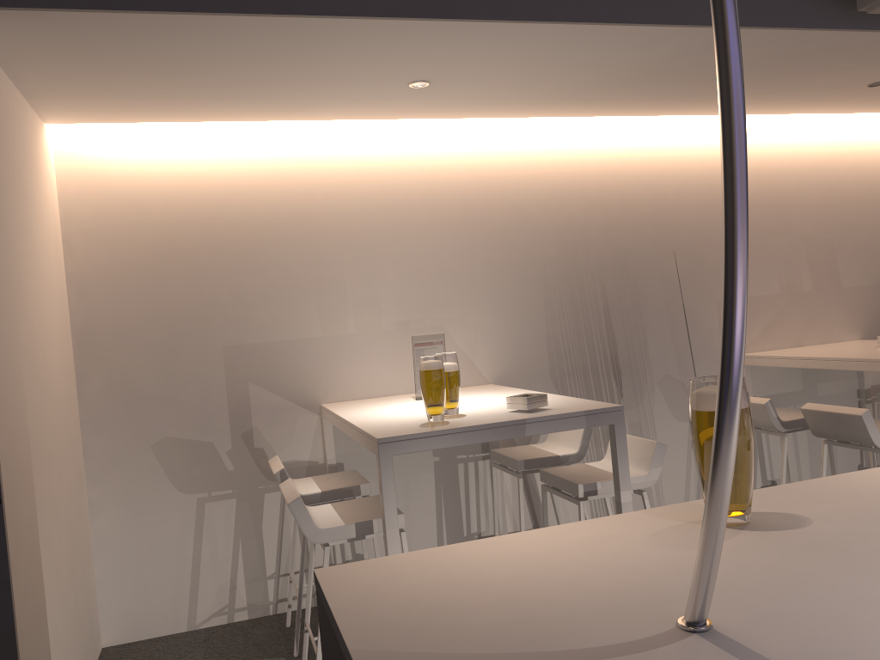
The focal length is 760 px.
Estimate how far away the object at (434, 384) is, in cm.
303.9
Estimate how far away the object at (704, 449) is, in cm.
131.9
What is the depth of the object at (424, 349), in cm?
397.2
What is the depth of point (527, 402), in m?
3.102
